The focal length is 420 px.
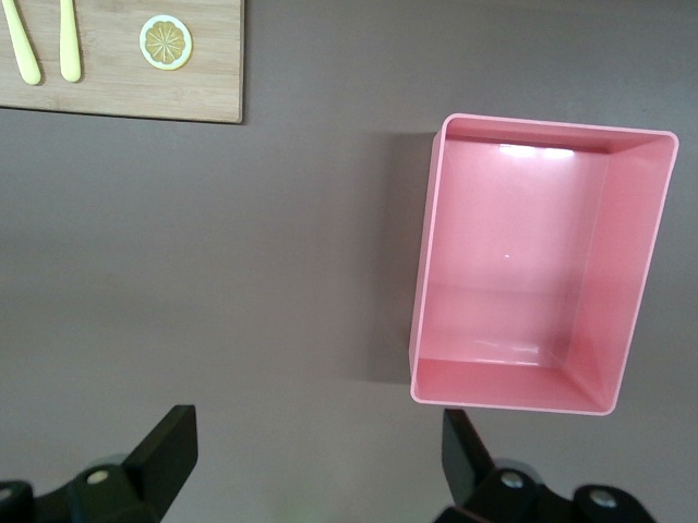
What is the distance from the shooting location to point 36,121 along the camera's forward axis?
515mm

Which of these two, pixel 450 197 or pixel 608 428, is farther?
pixel 608 428

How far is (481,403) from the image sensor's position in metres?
0.48

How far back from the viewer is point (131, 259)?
553 millimetres

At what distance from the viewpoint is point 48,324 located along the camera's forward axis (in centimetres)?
57.4

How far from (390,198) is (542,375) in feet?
1.01

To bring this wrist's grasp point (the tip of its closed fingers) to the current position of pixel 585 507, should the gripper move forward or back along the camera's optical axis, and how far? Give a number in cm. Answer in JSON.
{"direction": "back", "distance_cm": 7.0}

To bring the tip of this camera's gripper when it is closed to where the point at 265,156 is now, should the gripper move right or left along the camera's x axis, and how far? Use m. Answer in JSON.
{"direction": "left", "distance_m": 0.096}

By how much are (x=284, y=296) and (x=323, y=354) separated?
0.319 ft

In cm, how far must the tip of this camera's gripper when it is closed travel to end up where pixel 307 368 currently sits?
43.3

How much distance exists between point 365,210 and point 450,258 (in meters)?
0.13

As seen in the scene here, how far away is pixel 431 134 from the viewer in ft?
1.69

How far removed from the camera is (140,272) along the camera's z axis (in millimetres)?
557

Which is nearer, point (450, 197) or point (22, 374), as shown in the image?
point (450, 197)

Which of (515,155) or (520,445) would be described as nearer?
(515,155)

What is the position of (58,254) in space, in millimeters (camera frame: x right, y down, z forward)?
(-387, -12, 552)

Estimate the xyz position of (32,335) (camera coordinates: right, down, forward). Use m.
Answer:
(-0.442, 0.099, 0.578)

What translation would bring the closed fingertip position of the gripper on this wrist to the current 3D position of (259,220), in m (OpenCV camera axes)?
(-0.108, -0.114, 0.376)

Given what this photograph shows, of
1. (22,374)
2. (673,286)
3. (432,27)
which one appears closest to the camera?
(432,27)

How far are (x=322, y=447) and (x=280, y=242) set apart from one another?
1.004ft

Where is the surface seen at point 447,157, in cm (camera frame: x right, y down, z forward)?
(11.8, -13.0, 51.8)

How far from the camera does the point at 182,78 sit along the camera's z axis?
0.49 meters

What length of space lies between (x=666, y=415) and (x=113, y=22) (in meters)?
0.88

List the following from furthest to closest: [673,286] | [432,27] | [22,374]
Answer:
[22,374]
[673,286]
[432,27]

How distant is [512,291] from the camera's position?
0.56 meters

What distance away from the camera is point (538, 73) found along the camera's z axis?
0.50 meters

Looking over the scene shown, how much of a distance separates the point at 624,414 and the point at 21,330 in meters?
0.85
